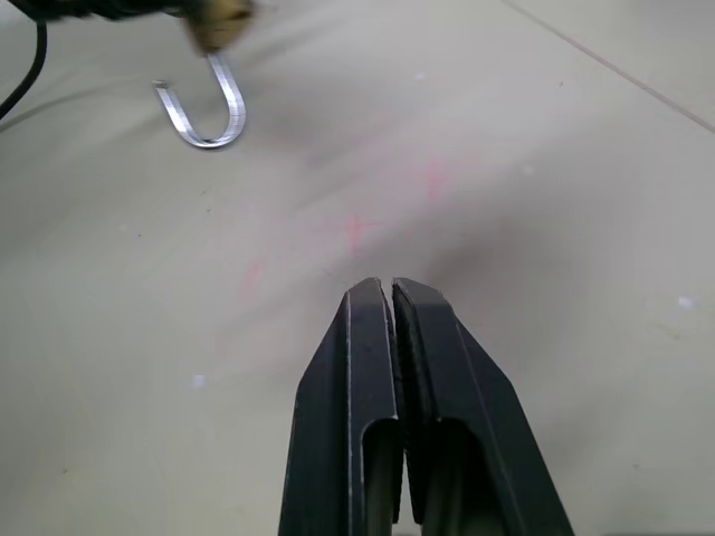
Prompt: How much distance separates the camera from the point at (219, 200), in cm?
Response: About 22.4 cm

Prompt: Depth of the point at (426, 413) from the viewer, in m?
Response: About 0.061 m

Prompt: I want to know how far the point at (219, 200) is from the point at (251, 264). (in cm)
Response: About 4.3 cm

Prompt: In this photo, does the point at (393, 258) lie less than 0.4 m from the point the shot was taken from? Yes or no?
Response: Yes

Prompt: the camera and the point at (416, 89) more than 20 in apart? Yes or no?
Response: No

